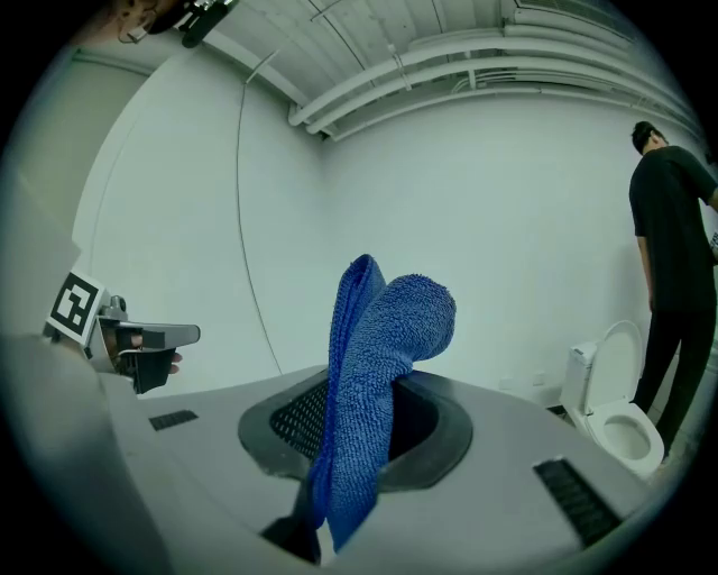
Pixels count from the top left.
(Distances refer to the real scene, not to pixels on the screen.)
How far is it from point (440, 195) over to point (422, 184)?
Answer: 165 millimetres
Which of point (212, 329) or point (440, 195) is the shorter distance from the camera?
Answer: point (212, 329)
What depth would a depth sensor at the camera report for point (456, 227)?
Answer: 1017 millimetres
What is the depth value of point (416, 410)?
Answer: 64 millimetres
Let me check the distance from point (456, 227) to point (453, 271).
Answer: 297 millimetres
